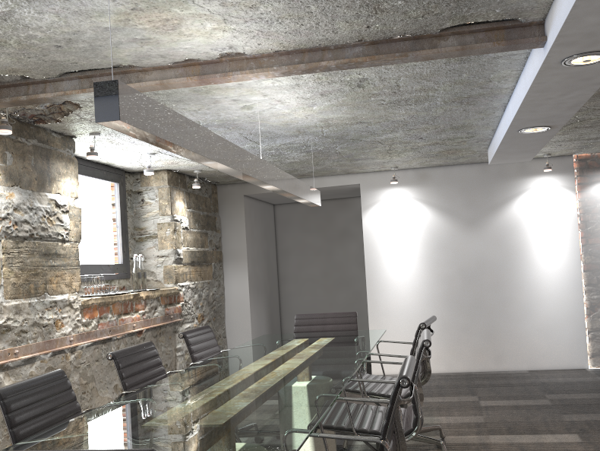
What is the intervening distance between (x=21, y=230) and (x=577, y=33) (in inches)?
121

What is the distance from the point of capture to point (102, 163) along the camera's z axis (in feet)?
18.7

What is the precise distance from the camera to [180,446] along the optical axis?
192 centimetres

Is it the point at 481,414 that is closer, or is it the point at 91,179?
the point at 481,414

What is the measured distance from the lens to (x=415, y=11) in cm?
260

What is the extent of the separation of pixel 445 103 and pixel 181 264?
3.10 meters

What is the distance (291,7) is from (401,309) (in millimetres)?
4959

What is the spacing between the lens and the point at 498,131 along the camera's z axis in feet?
16.4

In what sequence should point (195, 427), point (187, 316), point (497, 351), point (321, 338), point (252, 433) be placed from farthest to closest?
point (497, 351), point (187, 316), point (321, 338), point (195, 427), point (252, 433)

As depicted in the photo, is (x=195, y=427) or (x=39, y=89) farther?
(x=39, y=89)

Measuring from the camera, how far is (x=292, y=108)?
4084mm

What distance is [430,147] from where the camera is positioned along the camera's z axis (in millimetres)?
5823

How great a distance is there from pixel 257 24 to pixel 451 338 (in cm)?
500

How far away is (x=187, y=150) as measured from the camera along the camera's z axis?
239cm

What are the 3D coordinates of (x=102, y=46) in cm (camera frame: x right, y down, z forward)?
(-81, -74, 281)

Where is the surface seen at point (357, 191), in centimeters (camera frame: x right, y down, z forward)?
(68, -40, 792)

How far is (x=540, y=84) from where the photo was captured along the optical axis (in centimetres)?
328

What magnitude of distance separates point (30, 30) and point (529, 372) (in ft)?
18.6

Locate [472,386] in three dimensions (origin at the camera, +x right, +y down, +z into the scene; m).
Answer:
(1.58, 1.48, 6.10)

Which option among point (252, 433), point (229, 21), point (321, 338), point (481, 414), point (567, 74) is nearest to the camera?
point (252, 433)

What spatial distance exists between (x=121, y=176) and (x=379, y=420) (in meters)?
3.69

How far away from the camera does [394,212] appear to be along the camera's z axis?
279 inches

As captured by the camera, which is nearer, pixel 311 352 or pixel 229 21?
pixel 229 21
